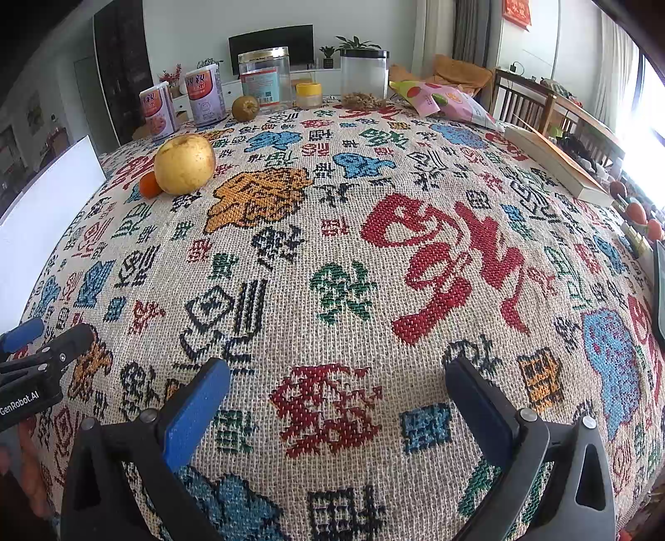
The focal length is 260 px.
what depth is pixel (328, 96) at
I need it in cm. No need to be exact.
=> Roughly 44 cm from the viewpoint.
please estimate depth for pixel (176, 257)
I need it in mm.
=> Around 156 mm.
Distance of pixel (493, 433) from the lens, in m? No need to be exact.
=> Its depth is about 0.06 m.
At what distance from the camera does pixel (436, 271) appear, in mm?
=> Somewhere near 145 mm.
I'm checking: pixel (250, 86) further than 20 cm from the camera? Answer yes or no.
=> Yes.
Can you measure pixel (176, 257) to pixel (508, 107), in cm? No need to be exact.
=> That's roughly 239 cm.
